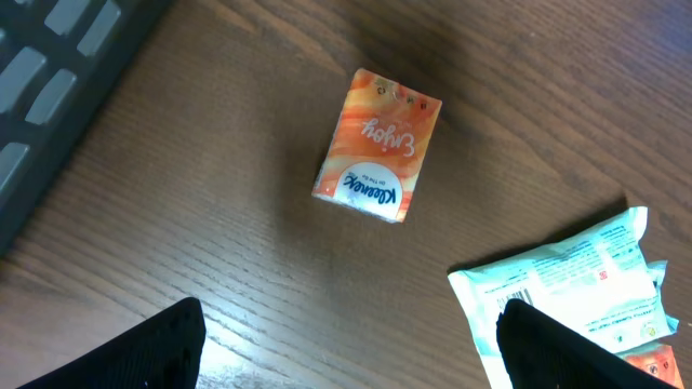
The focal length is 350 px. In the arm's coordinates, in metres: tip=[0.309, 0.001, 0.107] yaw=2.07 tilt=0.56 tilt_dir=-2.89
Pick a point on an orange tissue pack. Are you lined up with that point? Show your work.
Orange tissue pack: at (371, 166)
Going straight down, the gripper lands at: (315, 267)
Offset right in the image: about 0.028 m
Offset up in the image: about 0.057 m
Image right, in the arm's axes = (cos(yaw), sin(yaw)) = (cos(2.07), sin(2.07)) = (-0.479, 0.878)
Image up, in the arm's axes = (-sin(yaw), cos(yaw)) = (-0.878, -0.479)
Move = offset right * image right + offset up * image up = 0.028 * (-0.479, 0.878) + 0.057 * (-0.878, -0.479) = (-0.063, -0.003) m
New position = tip + move = (0.309, 0.001) + (-0.063, -0.003) = (0.246, -0.002) m
Length of the move = sqrt((-0.063)^2 + (-0.003)^2) = 0.063 m
Lined up (within 0.02 m)? 0.063 >= 0.02, so no
